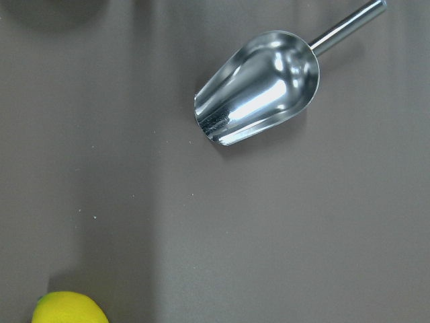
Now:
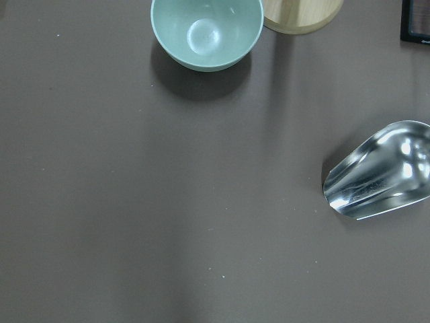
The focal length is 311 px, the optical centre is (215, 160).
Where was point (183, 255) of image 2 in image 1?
[50, 198]
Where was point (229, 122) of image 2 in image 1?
[90, 52]
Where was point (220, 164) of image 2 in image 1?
[82, 99]
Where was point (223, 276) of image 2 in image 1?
[94, 217]
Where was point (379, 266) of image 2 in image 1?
[261, 194]
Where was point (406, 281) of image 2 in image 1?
[291, 207]
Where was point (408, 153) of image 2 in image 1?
[281, 68]
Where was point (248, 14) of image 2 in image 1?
out of view
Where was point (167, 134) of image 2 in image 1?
[22, 71]
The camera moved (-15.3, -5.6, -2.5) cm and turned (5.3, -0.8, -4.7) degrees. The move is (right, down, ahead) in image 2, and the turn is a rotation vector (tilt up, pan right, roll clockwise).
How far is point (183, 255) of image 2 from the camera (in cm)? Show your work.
Same point in image 1: (50, 198)
Lens distortion: small
Corrected for the turn = (50, 198) rotated by (-5.3, 0.8, 4.7) degrees = (50, 214)
Shift in x = 50 − 183 = -133 px
Pixels from centre = 50 − 215 = -165 px
Depth = (focal length × move right − pixels from centre × move ahead) / shift = (311 × (-15.3) − (-165) × (-2.5)) / (-133) = (-4758.3 − 412.5) / (-133) = -5170.8 / (-133) = 38.9 cm
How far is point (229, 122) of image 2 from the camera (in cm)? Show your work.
Same point in image 1: (90, 52)
Lens distortion: small
Corrected for the turn = (90, 52) rotated by (-5.3, 0.8, 4.7) degrees = (106, 75)
Shift in x = 106 − 229 = -123 px
Pixels from centre = 106 − 215 = -109 px
Depth = (focal length × move right − pixels from centre × move ahead) / shift = (311 × (-15.3) − (-109) × (-2.5)) / (-123) = (-4758.3 − 272.5) / (-123) = -5030.8 / (-123) = 40.9 cm
